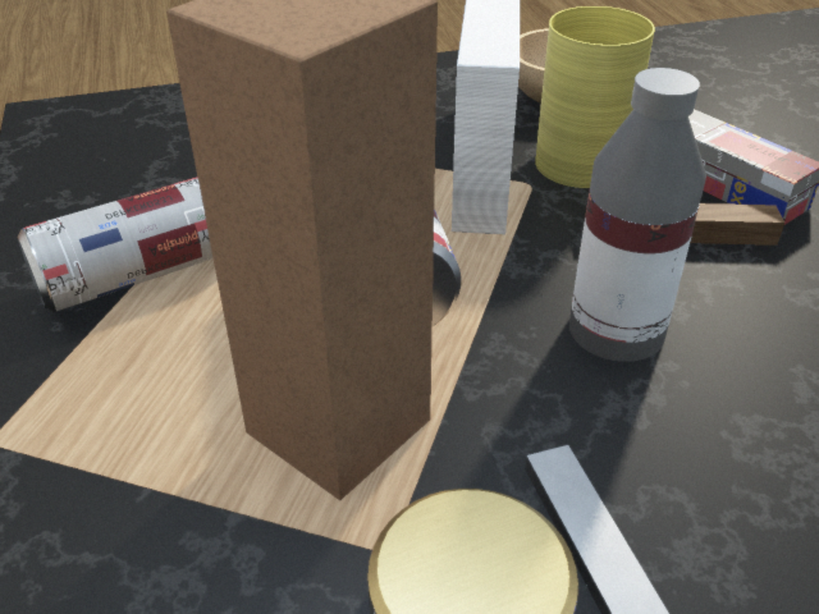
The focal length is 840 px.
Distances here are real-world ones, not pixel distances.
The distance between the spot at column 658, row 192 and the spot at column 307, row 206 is 7.6 in.
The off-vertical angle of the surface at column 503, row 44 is 90 deg.
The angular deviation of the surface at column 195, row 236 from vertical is 14 deg.
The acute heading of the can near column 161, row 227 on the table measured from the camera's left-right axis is 32 deg.
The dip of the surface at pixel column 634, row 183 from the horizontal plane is 64 deg.
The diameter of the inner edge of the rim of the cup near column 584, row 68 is 2.7 in.
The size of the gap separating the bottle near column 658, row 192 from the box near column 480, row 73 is 3.4 in.
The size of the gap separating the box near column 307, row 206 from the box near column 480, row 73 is 5.9 in.
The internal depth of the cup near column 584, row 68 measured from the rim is 4.2 in.
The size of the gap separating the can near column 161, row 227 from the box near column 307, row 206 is 4.6 in.
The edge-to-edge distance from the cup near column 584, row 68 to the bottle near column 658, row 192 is 5.2 in.
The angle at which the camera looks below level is 40 deg.
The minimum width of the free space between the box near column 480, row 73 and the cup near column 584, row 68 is 0.8 in.
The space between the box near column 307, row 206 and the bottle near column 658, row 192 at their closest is 4.2 in.
